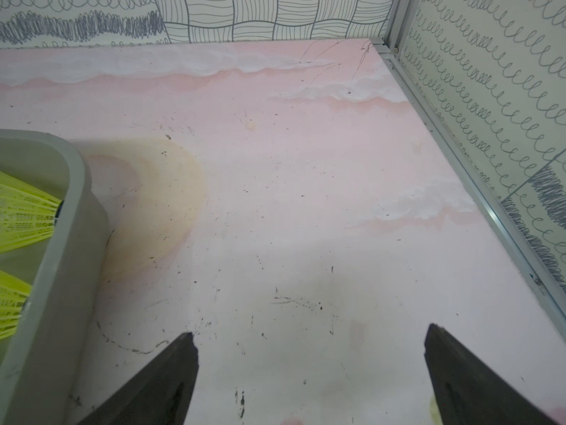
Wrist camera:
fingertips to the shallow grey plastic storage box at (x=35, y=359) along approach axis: 6 millimeters
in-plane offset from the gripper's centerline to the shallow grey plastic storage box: left: 128 millimeters and down: 20 millimeters
